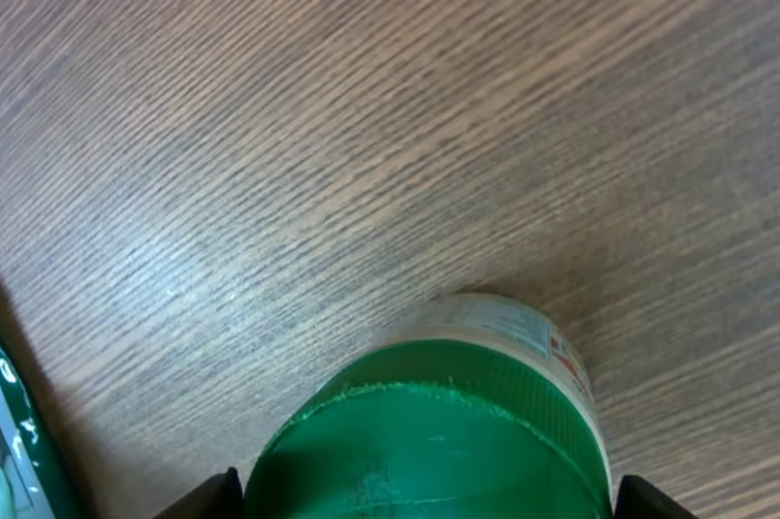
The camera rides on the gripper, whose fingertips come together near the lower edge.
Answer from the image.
**Tell me how to nudge the arm so it's aiming right at the green-lidded container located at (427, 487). Answer in inches. Answer in a sentence.**
Depth aside, aligning with the green-lidded container needs a move of 0.0 inches to the right and 0.4 inches up.

